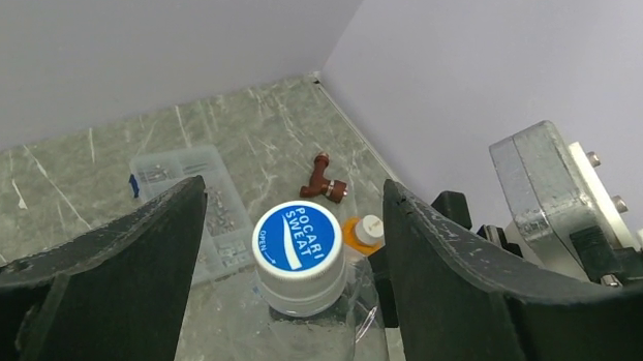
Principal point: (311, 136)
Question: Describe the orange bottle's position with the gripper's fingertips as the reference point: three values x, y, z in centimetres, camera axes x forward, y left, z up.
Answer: (36.4, -6.5, -8.9)

